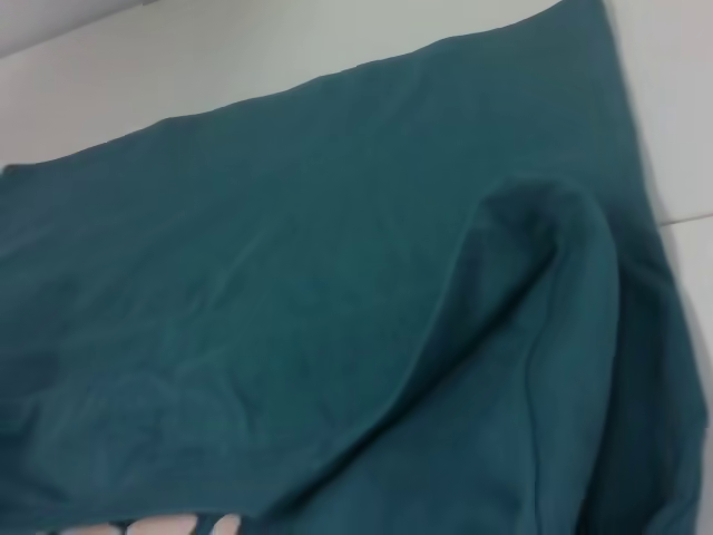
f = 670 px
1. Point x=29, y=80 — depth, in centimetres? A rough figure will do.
84 centimetres
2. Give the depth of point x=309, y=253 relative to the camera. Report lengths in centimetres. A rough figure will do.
39 centimetres
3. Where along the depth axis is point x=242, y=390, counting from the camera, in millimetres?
334 millimetres
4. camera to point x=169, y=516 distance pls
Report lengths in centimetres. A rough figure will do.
30 centimetres
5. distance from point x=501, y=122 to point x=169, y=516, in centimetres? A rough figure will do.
28 centimetres
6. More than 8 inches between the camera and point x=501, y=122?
yes
